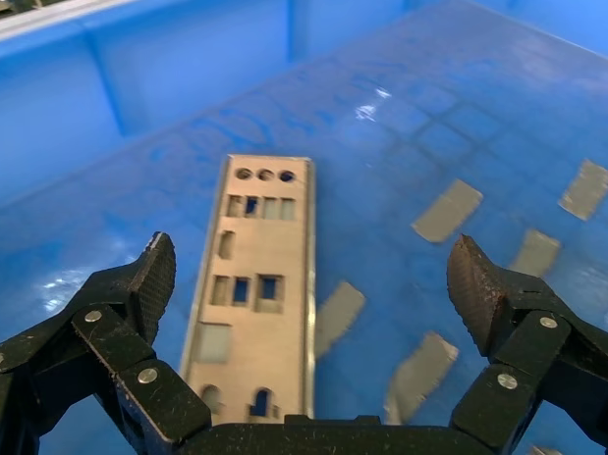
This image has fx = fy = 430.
(1) Tell me how far into the scene the strip seen at 450,210 sits, measured from the camera.
Options: 21.4 cm | 33.6 cm
Solution: 21.4 cm
(2) Would you mind estimating how wide the strip seen at 450,210 is in centimetres?
Solution: 1.7 cm
